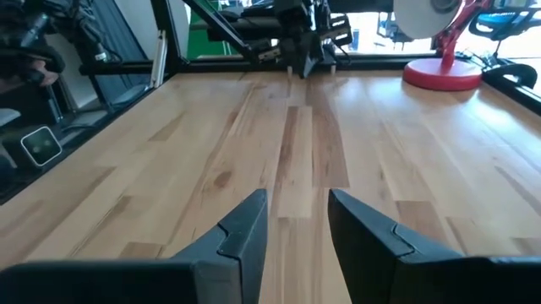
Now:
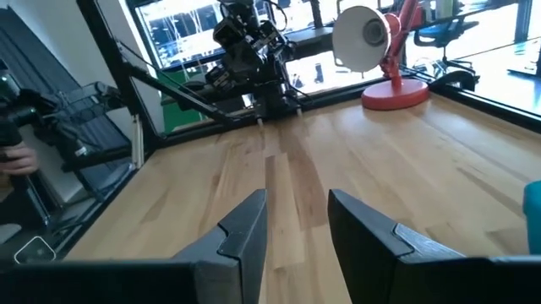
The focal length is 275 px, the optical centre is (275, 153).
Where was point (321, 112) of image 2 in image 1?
[356, 75]
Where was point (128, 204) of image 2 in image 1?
[140, 120]
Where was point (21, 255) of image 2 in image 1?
[28, 141]
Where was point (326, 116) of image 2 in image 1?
[361, 80]
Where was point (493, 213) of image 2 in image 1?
[525, 220]
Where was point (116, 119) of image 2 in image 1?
[139, 36]
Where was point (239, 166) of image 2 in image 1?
[260, 109]
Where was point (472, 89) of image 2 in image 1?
[531, 87]
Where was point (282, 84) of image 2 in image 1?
[323, 36]
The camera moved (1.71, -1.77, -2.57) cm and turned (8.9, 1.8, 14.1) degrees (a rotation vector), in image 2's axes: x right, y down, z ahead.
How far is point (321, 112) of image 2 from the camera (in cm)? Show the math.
Match in image 1: (356, 75)
Lens distortion: small
Corrected for the turn = (356, 75) rotated by (-8.9, -1.8, -14.1) degrees = (329, 104)
Shift in x = 329 - 321 = 8 px, too small to triangulate
Estimated depth: about 70.8 cm
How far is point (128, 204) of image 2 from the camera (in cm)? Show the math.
Match in image 1: (140, 120)
Lens distortion: small
Corrected for the turn = (140, 120) rotated by (-8.9, -1.8, -14.1) degrees = (130, 198)
Shift in y = 198 - 204 = -6 px, too small to triangulate
Estimated depth: about 52.0 cm
